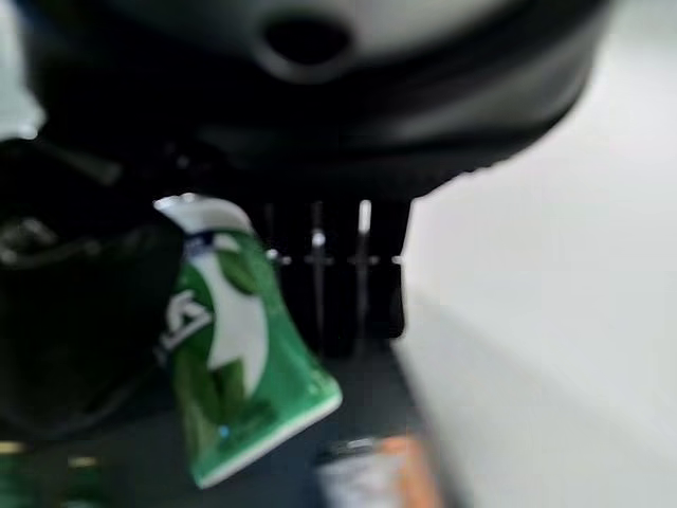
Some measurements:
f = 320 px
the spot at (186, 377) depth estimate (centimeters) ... 7.1
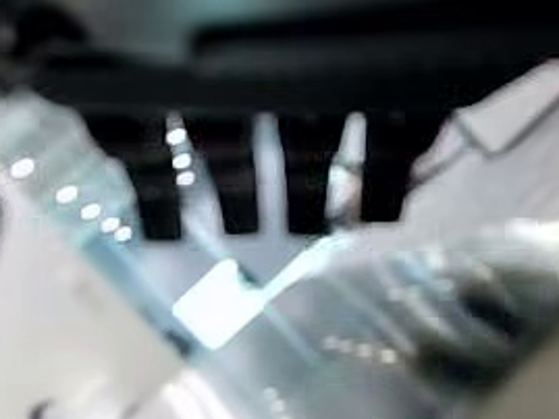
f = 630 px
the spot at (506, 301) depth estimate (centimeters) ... 14.3
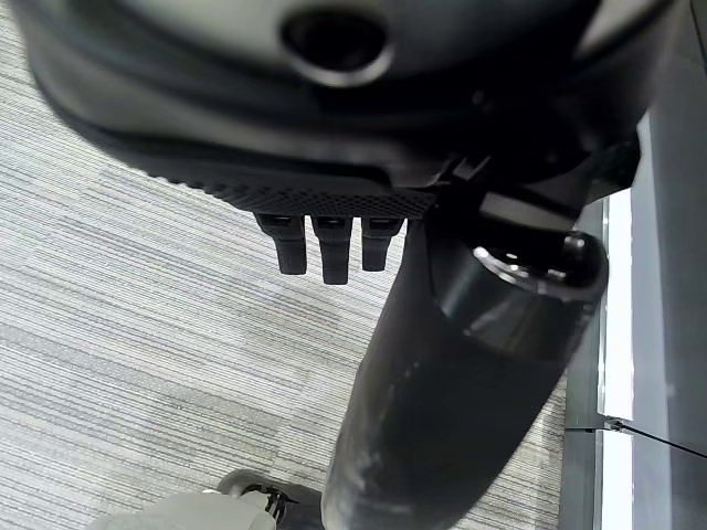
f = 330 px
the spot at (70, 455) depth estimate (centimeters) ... 47.8
